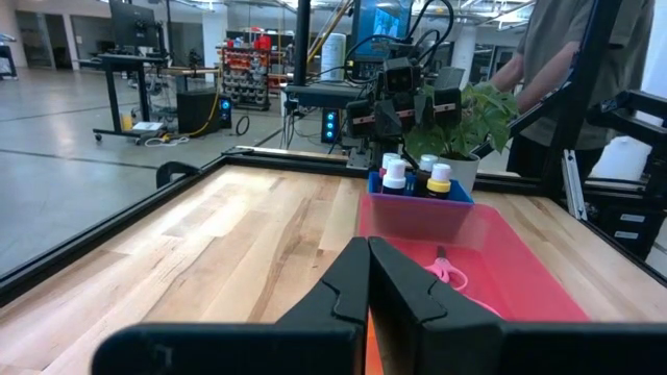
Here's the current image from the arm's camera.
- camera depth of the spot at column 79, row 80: 534.9cm
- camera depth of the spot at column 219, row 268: 40.2cm
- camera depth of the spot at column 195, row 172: 65.7cm
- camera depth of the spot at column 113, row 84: 383.1cm
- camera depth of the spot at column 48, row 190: 266.0cm
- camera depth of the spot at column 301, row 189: 67.0cm
